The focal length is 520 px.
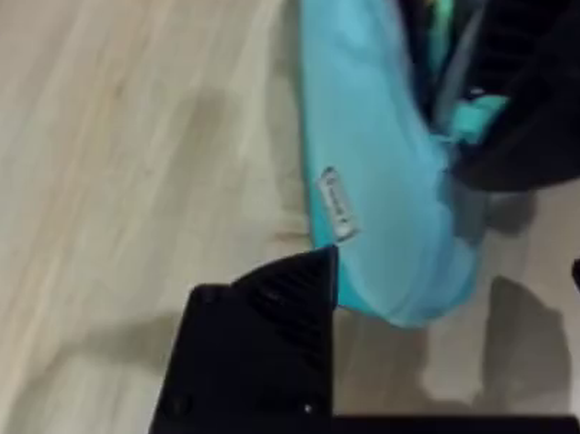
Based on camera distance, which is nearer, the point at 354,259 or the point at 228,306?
the point at 228,306

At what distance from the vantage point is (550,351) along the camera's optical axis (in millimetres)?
262

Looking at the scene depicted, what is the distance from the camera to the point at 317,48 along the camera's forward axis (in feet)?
0.87

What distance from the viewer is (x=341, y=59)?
0.24m

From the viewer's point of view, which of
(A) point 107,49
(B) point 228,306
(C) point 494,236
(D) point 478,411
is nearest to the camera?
(B) point 228,306

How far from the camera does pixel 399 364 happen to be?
0.26m

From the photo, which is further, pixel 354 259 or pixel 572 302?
pixel 572 302

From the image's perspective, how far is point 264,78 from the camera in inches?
11.82

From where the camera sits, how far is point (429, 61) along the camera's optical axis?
0.20m

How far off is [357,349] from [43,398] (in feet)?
0.49

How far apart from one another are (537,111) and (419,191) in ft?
0.23

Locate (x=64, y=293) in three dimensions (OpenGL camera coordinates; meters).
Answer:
(-0.110, -0.038, -0.267)

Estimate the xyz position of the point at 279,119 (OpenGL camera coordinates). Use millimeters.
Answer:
(-5, 54, -294)

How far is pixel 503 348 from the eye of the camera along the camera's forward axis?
26.2 centimetres

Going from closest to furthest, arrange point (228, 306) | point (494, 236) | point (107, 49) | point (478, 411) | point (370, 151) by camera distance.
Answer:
point (228, 306)
point (370, 151)
point (478, 411)
point (494, 236)
point (107, 49)

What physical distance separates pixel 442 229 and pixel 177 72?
0.18 meters

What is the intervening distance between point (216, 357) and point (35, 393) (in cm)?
15.9

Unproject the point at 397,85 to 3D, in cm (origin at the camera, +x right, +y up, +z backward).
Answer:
(4.3, 5.2, -20.6)

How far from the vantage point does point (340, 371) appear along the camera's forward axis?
0.26 meters

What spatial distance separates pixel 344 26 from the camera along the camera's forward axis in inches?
9.61

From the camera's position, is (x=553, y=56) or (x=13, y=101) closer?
(x=553, y=56)

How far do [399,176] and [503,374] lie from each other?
130mm

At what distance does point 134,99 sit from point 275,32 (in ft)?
0.29
